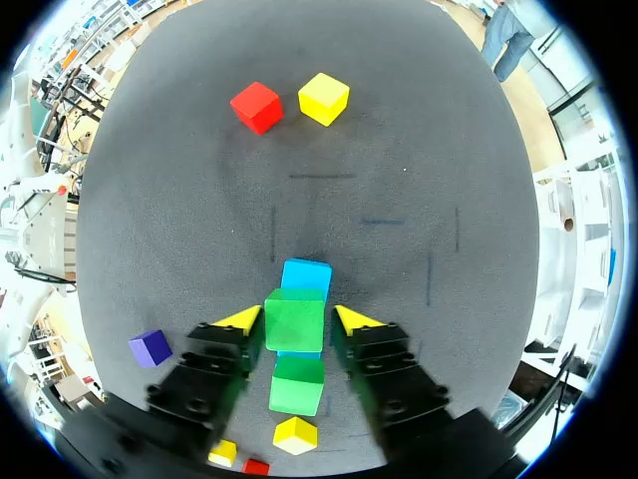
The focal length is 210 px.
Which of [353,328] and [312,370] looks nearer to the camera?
[353,328]

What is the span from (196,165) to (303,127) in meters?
0.102

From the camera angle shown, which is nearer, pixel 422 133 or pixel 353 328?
pixel 353 328

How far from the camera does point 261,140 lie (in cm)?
16.7

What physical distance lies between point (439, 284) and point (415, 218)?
62mm

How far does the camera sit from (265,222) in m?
0.162

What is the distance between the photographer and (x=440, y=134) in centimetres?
16.0

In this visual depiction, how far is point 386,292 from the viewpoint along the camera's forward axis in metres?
0.154

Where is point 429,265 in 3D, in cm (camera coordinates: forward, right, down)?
(15.4, 10.3, 2.7)

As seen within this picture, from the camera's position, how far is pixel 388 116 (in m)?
0.163

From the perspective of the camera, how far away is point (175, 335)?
0.521 feet

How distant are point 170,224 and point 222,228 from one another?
5.7cm

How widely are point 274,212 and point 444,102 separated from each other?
218 millimetres

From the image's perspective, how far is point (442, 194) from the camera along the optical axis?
0.514ft

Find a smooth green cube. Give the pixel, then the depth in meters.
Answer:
[296, 321], 0.095 meters

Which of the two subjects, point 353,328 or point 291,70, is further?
point 291,70

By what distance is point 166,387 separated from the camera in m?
0.043

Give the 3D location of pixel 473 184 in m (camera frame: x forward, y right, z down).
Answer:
(0.155, 0.164, -0.048)
